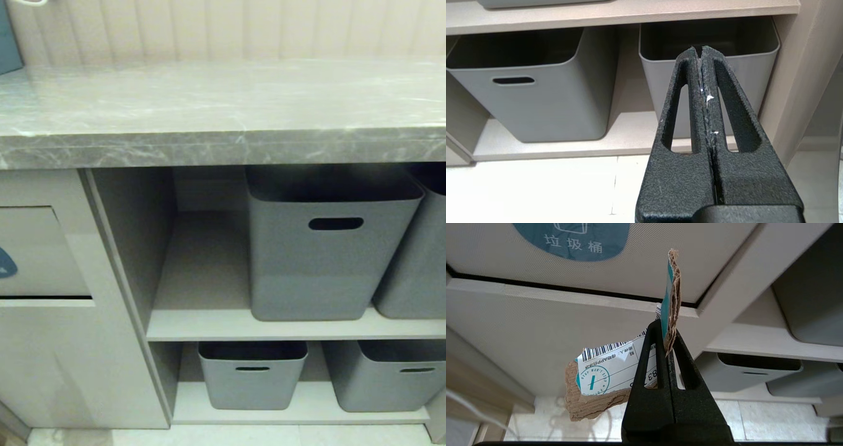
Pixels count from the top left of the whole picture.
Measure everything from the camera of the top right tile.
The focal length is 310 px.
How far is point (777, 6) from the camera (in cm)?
45.3
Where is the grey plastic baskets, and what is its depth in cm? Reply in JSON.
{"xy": [533, 85], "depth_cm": 59.7}
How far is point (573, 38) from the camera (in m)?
0.878
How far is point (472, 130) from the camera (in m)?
0.773
